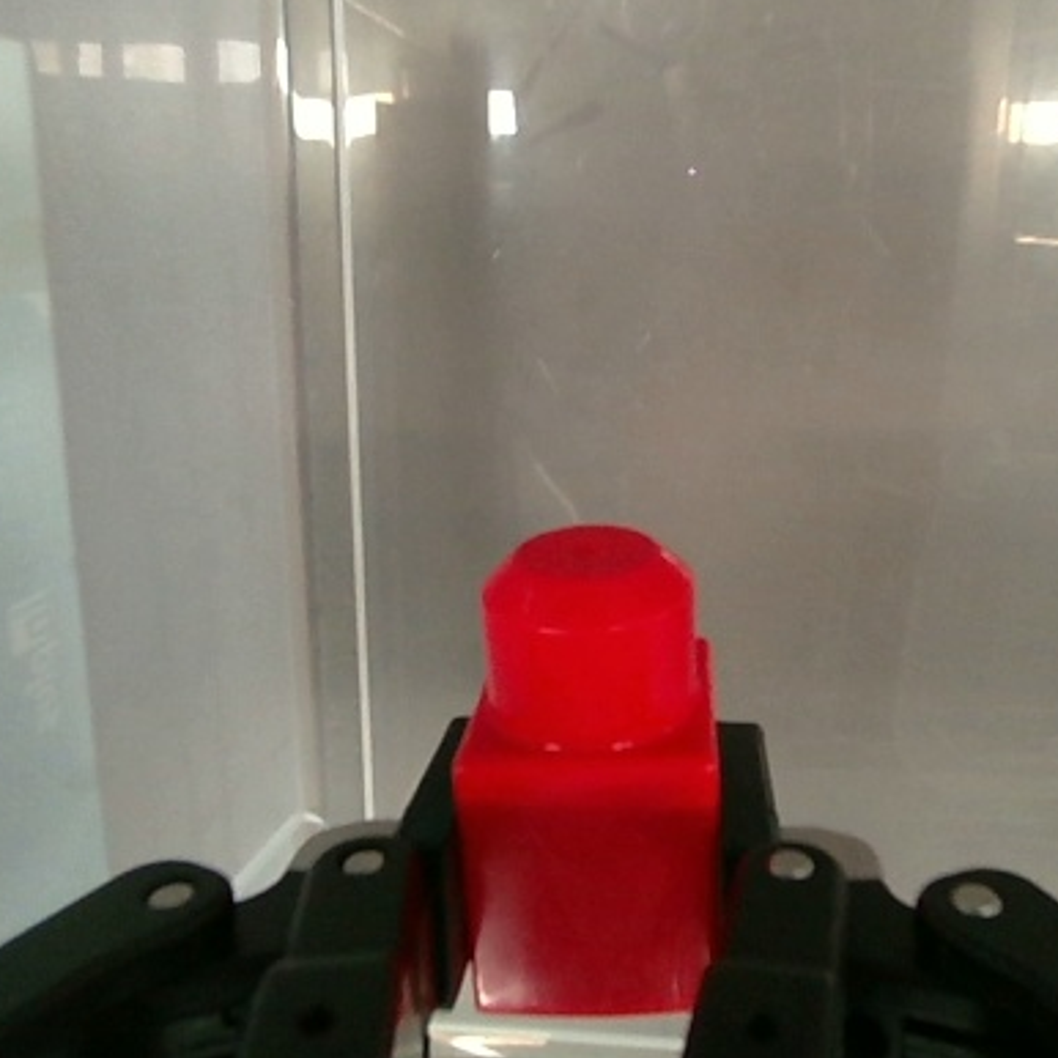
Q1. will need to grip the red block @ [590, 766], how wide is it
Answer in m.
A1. Somewhere near 0.030 metres.

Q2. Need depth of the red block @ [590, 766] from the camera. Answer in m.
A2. The red block @ [590, 766] sits about 0.123 metres away.

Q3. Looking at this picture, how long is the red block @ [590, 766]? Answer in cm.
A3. It's 5.9 centimetres long.

